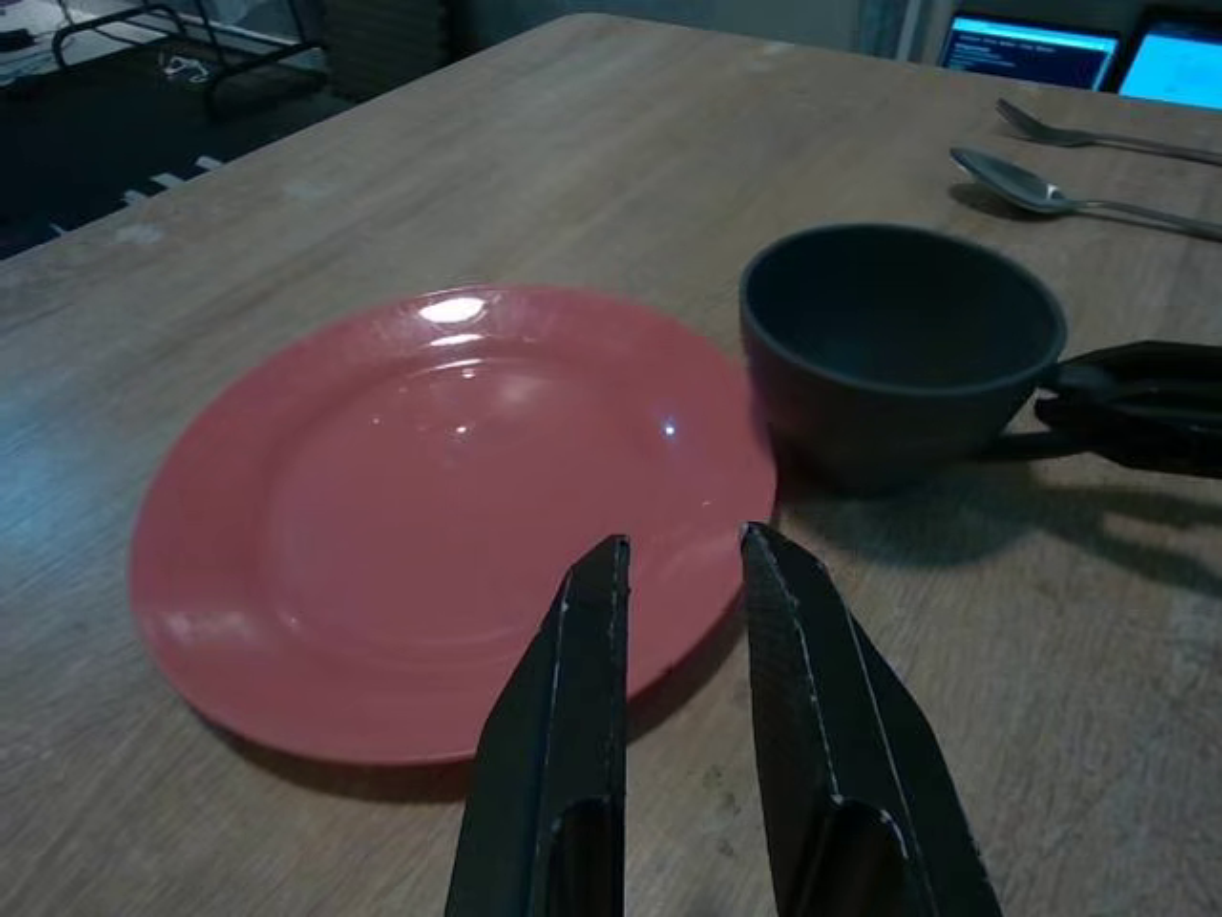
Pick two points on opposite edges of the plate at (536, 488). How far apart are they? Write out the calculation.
Real span ≈ 20.6 cm
Endpoints: (144, 636), (752, 408)
Span in the image = √((752 - 144)² + (636 - 408)²) = 649 px
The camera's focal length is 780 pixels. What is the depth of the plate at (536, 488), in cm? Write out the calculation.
Distance from the camera = focal length · real span / span in the image = 780 · 20.6 / 649 = 24.8 cm
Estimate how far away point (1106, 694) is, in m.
0.220
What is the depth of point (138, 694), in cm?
22.4
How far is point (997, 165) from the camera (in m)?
0.437
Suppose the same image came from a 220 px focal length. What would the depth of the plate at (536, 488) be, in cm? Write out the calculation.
Distance from the camera = focal length · real span / span in the image = 220 · 20.6 / 649 = 7.0 cm
